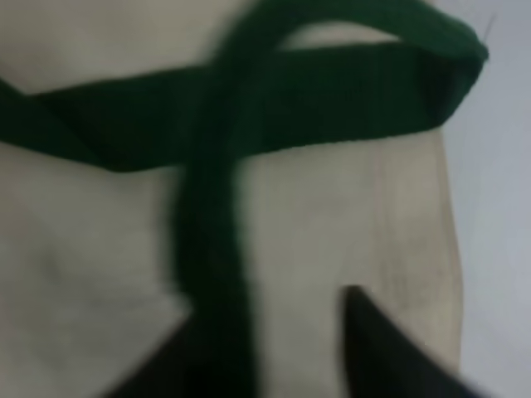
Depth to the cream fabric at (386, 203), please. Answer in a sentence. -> Its depth is about 25.7 cm.
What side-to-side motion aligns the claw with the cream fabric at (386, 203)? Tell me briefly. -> Looks like 5.7 cm right.
